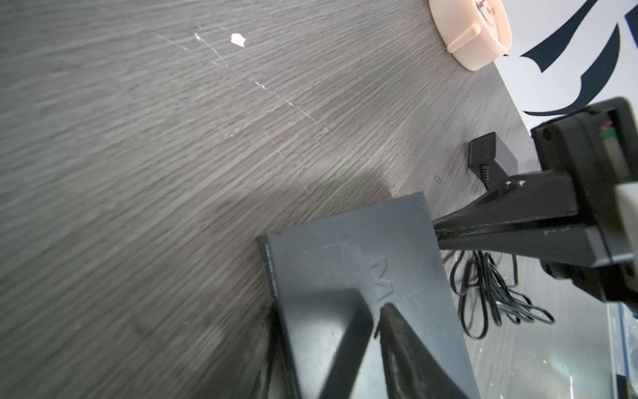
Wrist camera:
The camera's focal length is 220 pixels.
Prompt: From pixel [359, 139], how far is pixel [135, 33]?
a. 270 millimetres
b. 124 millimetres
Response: b. 124 millimetres

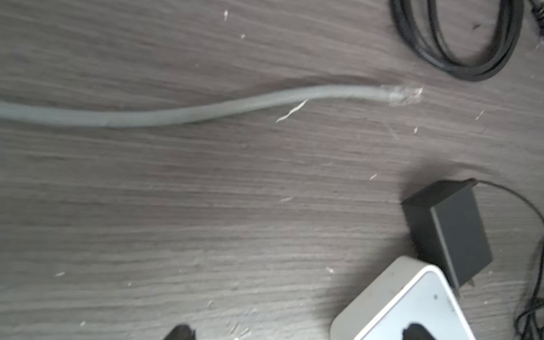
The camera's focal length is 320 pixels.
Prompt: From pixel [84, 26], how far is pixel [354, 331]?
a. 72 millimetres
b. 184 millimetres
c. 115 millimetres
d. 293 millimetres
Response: b. 184 millimetres

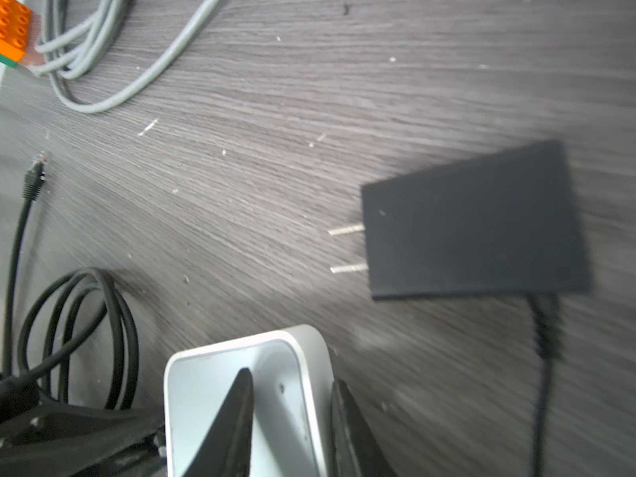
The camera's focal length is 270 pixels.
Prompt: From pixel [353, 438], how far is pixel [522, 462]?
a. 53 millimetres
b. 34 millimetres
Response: a. 53 millimetres

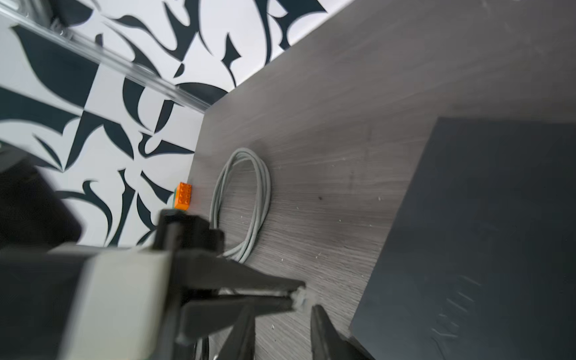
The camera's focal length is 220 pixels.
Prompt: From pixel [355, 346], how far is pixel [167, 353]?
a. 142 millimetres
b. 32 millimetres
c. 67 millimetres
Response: a. 142 millimetres

